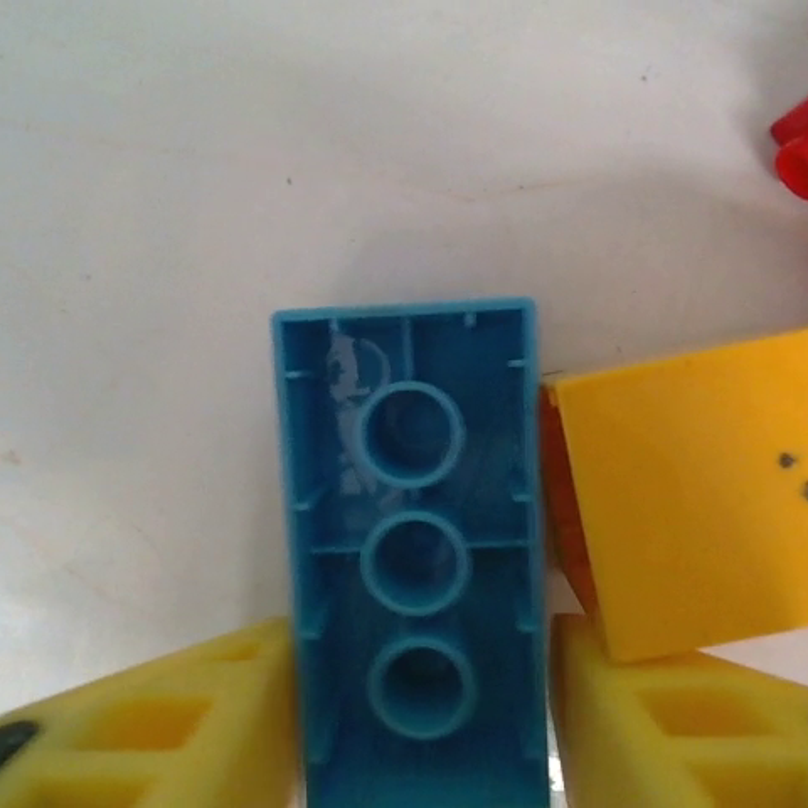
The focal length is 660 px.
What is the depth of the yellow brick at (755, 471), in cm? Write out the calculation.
Actual span ≈ 3.1 cm
Edges: (730, 345), (787, 631)
Span in the image = √((787 - 730)² + (631 - 345)²) = 292 px
Depth = focal length × actual span / span in the image = 660 × 3.1 / 292 = 7.0 cm
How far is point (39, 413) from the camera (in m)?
0.107
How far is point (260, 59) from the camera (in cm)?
10.1
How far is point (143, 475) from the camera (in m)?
0.106
